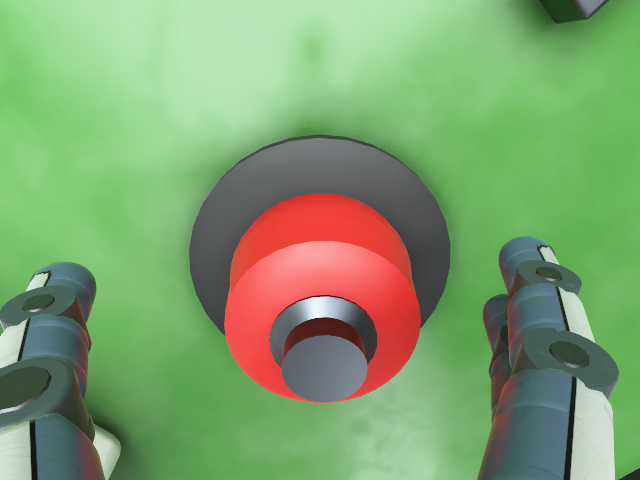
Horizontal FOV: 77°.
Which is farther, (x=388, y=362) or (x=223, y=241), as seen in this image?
(x=223, y=241)

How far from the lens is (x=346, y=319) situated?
0.127 meters

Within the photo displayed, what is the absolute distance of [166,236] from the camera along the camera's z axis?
182 millimetres

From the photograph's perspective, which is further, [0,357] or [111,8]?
[111,8]

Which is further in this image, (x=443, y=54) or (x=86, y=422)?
(x=443, y=54)

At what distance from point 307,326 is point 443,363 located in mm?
121

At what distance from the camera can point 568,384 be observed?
2.48 inches

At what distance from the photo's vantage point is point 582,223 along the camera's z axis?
0.183 meters

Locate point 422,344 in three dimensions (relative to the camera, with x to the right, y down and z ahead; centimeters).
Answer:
(5.3, 5.4, 20.9)

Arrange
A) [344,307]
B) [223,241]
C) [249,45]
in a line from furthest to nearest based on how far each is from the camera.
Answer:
1. [223,241]
2. [249,45]
3. [344,307]

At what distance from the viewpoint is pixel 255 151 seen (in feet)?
0.546

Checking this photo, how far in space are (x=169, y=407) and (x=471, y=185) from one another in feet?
0.637

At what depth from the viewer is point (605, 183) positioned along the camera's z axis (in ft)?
0.575

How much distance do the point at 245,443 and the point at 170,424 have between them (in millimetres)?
44

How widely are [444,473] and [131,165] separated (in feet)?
0.811

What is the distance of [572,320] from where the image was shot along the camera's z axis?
0.258 ft

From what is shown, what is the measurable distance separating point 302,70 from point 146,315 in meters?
0.136

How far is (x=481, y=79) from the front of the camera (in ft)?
0.516

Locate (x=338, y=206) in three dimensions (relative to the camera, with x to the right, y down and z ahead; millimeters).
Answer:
(7, -12, 150)

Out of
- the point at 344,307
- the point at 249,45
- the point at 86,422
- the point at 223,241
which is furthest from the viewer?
the point at 223,241

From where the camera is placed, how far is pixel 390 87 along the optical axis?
158mm

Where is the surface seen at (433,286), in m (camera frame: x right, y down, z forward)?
(0.051, 0.021, 0.183)

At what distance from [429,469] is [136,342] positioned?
187 millimetres
